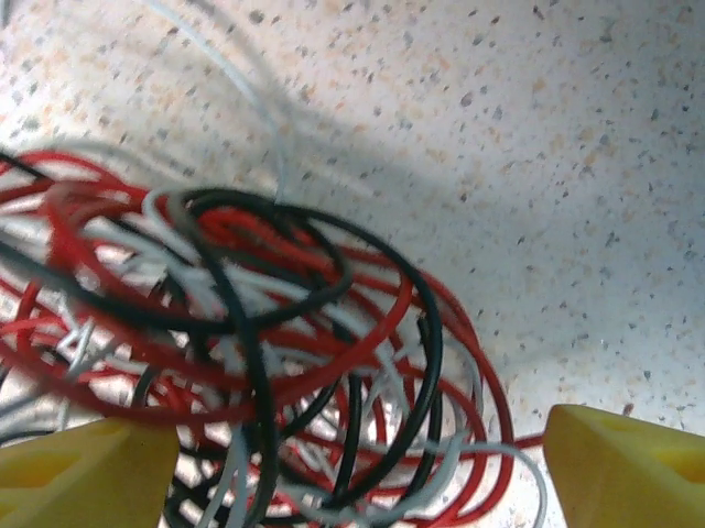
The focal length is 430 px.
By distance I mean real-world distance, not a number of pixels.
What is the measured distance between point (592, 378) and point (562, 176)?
0.214 feet

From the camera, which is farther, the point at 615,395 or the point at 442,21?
the point at 615,395

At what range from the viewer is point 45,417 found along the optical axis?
0.441ft

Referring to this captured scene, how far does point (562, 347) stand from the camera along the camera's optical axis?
135mm

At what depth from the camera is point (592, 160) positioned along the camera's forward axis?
0.126 m

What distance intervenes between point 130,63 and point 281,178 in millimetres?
52

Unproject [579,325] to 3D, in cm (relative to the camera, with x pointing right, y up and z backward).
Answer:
(7.1, -1.8, -13.4)

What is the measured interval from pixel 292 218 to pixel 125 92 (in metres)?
0.058

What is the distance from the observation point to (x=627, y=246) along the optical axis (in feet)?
0.428

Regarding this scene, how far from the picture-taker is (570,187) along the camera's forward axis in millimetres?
127

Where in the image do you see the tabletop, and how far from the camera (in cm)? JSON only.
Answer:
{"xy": [661, 165], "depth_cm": 12.6}

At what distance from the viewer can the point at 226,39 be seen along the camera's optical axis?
118 millimetres

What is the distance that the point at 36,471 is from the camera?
0.234 feet

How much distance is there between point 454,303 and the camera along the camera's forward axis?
12.8 centimetres

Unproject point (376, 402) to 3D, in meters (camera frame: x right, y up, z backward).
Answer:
(0.007, -0.040, -0.129)

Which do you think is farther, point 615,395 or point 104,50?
point 615,395

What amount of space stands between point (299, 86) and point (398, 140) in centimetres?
3.2
